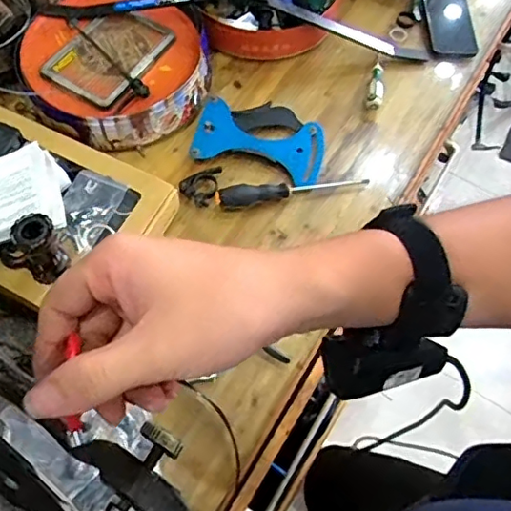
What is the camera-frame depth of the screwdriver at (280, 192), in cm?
79.8
